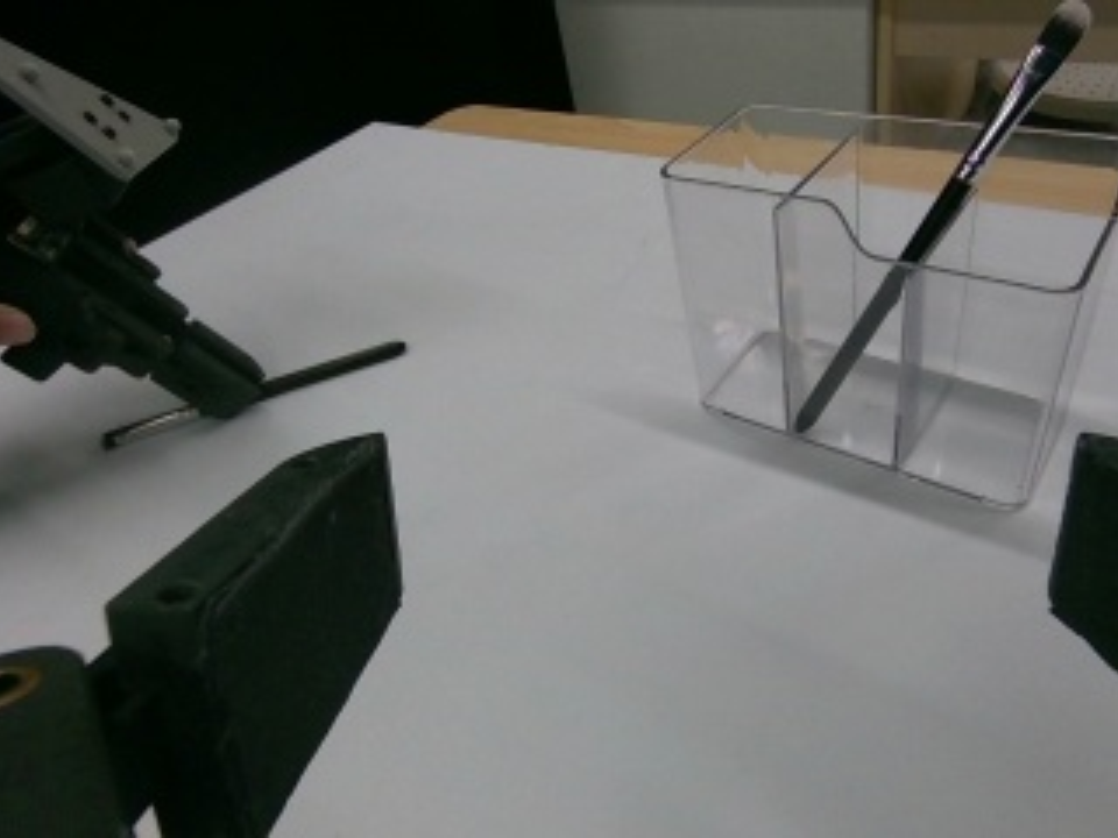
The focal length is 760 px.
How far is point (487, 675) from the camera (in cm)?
23.3
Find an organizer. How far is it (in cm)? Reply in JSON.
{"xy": [801, 186], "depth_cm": 23.1}
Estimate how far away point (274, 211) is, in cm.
53.9
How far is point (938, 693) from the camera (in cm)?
20.6
